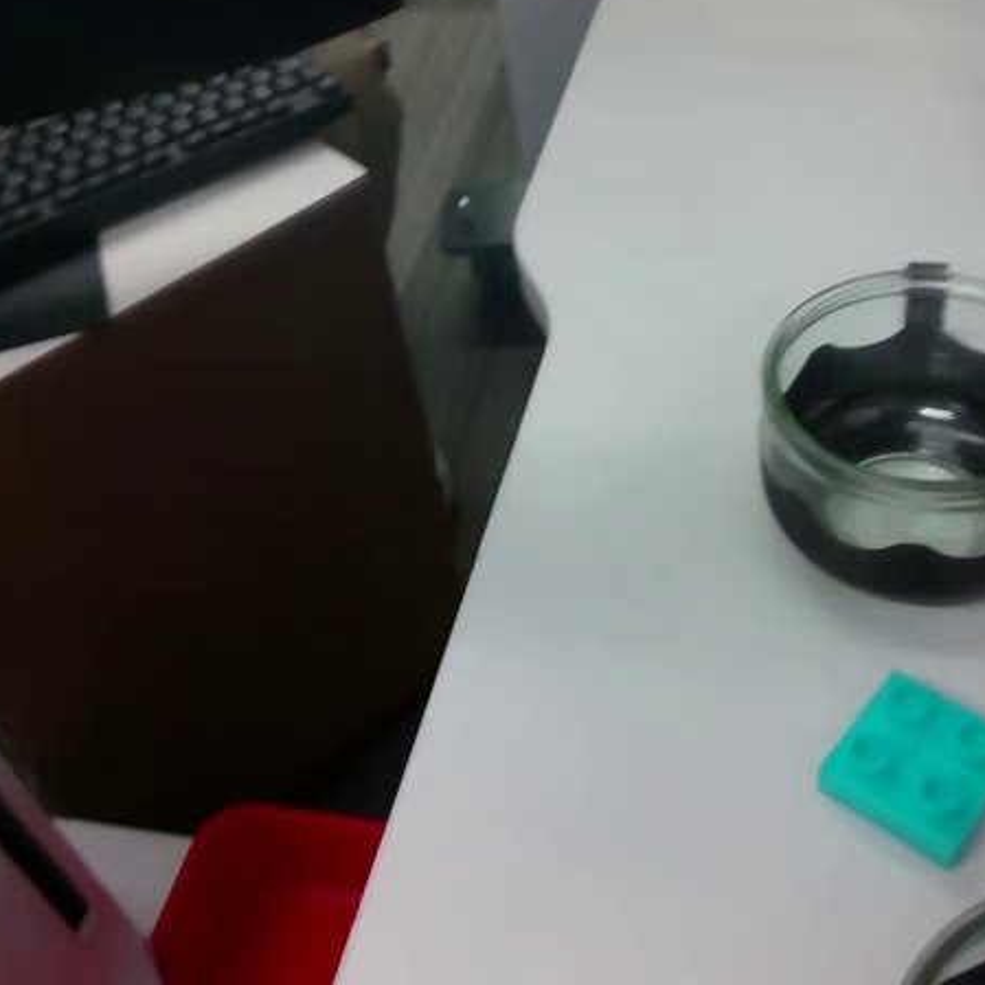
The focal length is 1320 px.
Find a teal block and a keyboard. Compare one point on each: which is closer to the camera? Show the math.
Teal block: at (924, 766), depth ≈ 27.4 cm
Keyboard: at (95, 152), depth ≈ 82.5 cm
Compare the depths: 27.4 < 82.5
Closer to the camera: teal block
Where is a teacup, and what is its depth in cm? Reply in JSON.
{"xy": [931, 433], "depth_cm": 34.2}
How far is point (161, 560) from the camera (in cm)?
88.8
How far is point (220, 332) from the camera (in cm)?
82.8
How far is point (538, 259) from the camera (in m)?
0.416
